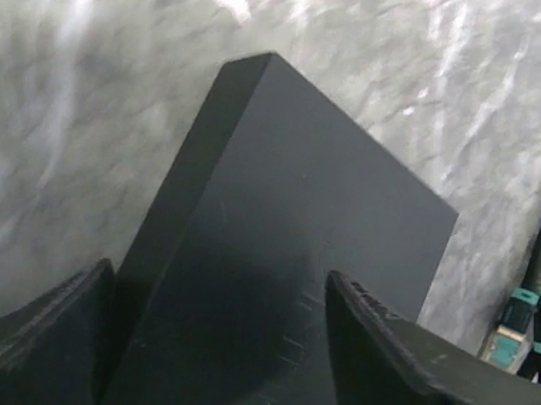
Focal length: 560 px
Q1. what is distance of the spot at <362, 346> to the camera
Give it in inches. Answer in JSON.
A1. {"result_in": 4.3}

Q2. Is the spot at <514, 290> or the spot at <86, 60> the nearer one? Answer in JSON.
A2. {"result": "spot at <86, 60>"}

Q3. Which has more distance from the camera: the spot at <410, 279> or the spot at <54, 188>? Answer in JSON.
A3. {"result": "spot at <410, 279>"}

